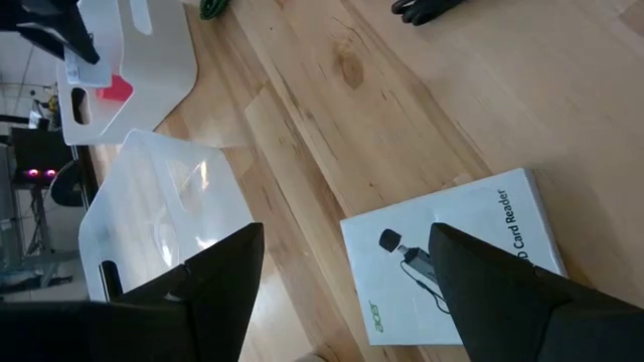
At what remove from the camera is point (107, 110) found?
45.4 centimetres

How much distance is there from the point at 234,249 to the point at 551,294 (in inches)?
2.74

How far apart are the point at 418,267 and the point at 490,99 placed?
0.11 m

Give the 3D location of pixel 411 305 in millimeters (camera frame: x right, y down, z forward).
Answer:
(52, 72, 194)

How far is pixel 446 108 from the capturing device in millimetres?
199

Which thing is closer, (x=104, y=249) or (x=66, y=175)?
(x=104, y=249)

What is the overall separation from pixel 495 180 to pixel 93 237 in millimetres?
408

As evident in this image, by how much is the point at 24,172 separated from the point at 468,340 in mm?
3970

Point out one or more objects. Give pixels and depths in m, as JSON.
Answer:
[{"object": "white printed card", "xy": [403, 286], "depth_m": 0.197}]

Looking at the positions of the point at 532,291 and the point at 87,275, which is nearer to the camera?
the point at 532,291

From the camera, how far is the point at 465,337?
8.7 centimetres

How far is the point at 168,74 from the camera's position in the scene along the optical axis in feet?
1.12

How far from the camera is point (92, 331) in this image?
36mm

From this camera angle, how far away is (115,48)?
1.401ft

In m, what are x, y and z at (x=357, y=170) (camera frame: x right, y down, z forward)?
(0.024, -0.010, 0.237)

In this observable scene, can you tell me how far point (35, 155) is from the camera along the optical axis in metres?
2.92

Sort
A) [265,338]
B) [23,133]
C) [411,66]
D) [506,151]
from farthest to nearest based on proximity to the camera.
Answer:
[23,133] → [265,338] → [411,66] → [506,151]

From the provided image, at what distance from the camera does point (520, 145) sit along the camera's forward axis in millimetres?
174
